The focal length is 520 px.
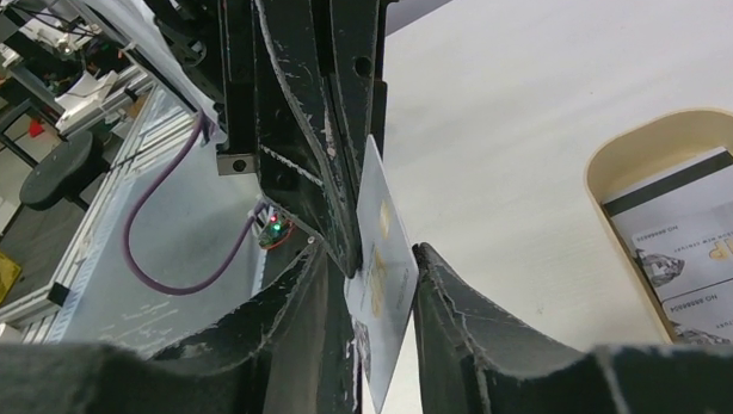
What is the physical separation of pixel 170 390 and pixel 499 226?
394 millimetres

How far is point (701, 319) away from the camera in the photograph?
0.931 ft

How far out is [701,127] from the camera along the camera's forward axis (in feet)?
1.109

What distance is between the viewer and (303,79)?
0.195 meters

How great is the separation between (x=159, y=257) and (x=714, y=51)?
65.5 cm

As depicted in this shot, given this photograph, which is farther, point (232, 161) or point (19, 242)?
point (19, 242)

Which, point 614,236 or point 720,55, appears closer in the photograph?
point 614,236

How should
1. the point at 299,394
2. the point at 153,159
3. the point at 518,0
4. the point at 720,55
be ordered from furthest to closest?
the point at 153,159 > the point at 518,0 > the point at 720,55 > the point at 299,394

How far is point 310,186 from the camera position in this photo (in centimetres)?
21.2

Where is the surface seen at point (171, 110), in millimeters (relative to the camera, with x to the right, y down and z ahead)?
(-399, -198, 1053)

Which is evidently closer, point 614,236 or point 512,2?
point 614,236

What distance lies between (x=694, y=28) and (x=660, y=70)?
5.4 cm

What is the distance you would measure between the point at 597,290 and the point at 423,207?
0.181 metres

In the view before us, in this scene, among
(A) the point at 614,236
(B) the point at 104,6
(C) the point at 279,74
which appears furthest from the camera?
(B) the point at 104,6

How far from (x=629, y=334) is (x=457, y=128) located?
27.2 cm

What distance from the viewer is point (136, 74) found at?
4.405 feet

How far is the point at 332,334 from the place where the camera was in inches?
17.36

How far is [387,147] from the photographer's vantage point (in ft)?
1.870

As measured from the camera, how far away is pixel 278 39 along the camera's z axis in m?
0.195

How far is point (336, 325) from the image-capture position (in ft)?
1.465

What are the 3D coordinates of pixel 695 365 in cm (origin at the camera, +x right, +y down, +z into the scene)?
(2.1, 1.0, 3.3)

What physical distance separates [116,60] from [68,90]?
0.144 m

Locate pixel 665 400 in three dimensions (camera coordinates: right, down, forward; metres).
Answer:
(0.018, 0.012, 0.032)
